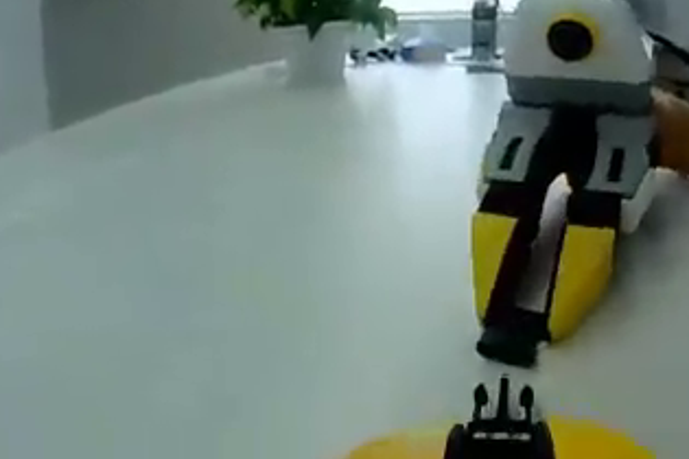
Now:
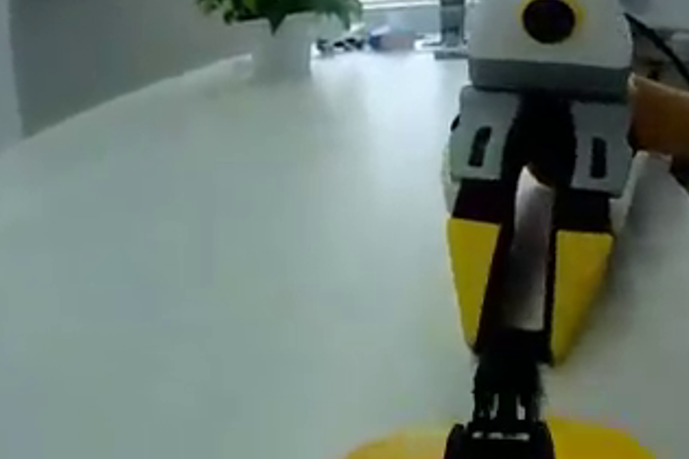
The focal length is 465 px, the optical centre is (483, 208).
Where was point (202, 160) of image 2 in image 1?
[243, 158]
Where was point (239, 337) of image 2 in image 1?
[291, 320]
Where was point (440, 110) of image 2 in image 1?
[472, 121]
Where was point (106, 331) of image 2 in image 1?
[152, 311]
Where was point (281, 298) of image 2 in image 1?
[331, 286]
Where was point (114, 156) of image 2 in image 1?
[152, 150]
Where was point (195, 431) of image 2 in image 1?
[248, 405]
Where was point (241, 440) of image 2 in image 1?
[295, 413]
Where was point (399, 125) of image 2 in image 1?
[437, 134]
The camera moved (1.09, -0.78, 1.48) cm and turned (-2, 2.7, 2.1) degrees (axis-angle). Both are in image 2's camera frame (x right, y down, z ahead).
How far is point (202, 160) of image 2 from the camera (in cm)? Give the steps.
Same point in image 1: (243, 158)
Lens distortion: too large to triangulate
Depth by eye ≈ 37.8 cm
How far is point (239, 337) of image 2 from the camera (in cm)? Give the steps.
Same point in image 1: (291, 320)
Lens distortion: too large to triangulate
Depth by eye ≈ 16.8 cm
